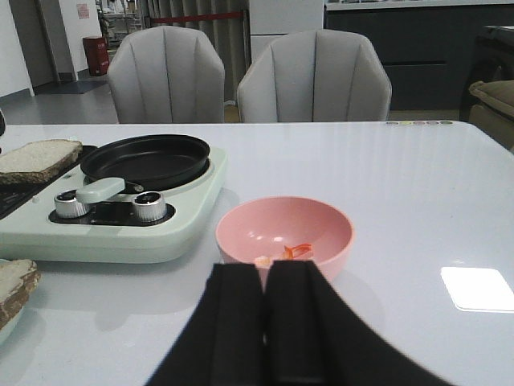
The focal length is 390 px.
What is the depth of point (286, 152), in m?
0.733
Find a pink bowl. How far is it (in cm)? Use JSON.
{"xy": [255, 229], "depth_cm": 42.5}
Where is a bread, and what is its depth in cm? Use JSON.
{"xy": [33, 164], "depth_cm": 52.7}
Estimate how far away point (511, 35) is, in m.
1.722
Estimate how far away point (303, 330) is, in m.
0.088
